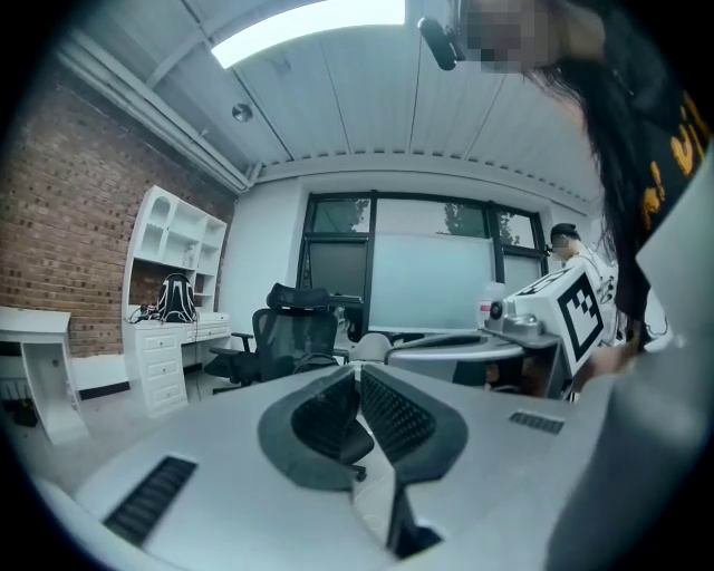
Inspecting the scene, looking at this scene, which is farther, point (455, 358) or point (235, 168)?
point (235, 168)

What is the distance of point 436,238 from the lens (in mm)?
1992

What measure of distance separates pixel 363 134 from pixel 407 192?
0.946 meters

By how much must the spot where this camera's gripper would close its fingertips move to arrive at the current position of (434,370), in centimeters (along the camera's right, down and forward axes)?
(4.6, 0.8, -0.4)

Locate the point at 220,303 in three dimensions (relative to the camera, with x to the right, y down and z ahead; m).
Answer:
(-1.876, 0.261, 1.908)

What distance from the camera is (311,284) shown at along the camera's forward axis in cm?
213.0

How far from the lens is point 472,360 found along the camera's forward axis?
0.320 ft

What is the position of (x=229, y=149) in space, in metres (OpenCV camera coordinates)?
(-1.692, -1.770, 1.520)

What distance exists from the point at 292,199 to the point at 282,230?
0.447 metres

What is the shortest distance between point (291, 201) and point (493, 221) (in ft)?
8.933

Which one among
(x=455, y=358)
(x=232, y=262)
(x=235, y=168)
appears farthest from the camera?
(x=232, y=262)

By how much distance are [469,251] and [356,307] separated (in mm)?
1611

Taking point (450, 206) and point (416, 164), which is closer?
point (416, 164)

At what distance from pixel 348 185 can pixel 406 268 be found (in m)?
1.324

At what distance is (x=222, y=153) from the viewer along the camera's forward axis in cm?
153.5

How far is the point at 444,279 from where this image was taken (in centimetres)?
192.6

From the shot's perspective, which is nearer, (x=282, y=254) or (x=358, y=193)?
(x=282, y=254)

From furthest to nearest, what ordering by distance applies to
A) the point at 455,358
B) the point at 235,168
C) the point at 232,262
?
1. the point at 232,262
2. the point at 235,168
3. the point at 455,358

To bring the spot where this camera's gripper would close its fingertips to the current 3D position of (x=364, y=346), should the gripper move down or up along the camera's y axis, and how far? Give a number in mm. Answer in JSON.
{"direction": "down", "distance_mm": 555}

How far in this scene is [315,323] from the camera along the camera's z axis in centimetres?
102.8

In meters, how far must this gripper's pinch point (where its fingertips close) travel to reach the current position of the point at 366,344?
1.600

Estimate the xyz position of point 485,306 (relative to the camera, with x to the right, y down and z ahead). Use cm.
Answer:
(114.7, 19.3, 130.4)

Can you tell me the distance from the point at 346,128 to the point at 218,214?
1953 mm

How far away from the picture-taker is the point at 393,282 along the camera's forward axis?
1.986 meters

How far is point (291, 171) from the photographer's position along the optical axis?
1.901m

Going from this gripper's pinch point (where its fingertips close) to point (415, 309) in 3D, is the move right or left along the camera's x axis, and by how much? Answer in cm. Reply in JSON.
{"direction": "right", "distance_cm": 66.6}

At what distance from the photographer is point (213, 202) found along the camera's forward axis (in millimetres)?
1688
